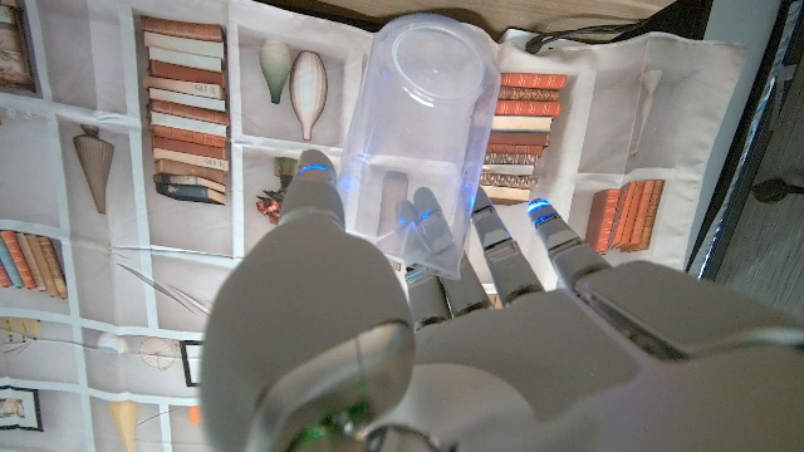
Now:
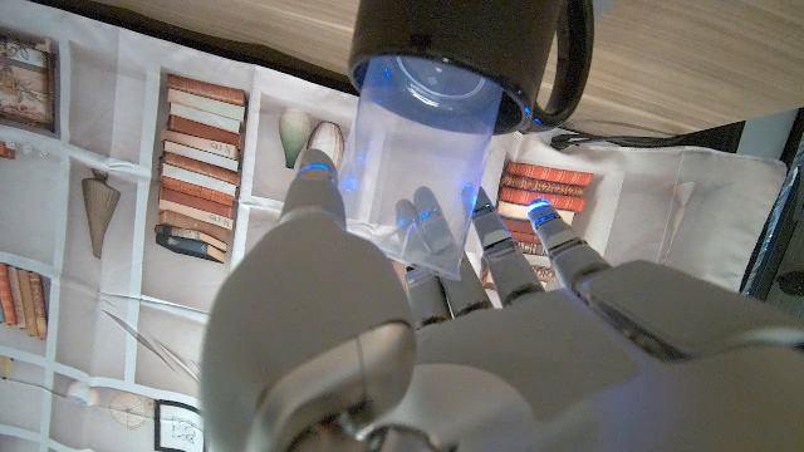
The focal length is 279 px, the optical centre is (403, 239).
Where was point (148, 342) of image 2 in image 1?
[165, 288]
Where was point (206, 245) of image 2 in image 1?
[206, 189]
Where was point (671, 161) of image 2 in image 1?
[638, 51]
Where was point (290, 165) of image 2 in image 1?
[275, 100]
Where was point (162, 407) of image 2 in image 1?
[188, 347]
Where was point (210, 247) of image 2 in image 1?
[210, 191]
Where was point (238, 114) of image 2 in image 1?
[217, 52]
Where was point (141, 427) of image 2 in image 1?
[171, 367]
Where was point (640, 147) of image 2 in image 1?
[609, 42]
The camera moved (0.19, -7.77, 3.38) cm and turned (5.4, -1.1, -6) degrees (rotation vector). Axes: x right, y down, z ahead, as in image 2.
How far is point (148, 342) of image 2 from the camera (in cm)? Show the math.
In image 1: (165, 288)
Lens distortion: small, but non-square pixels can throw off triangulation
Estimated depth ≈ 48.7 cm
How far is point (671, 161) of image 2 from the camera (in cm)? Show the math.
In image 1: (638, 51)
Lens distortion: small, but non-square pixels can throw off triangulation
Estimated depth ≈ 38.5 cm
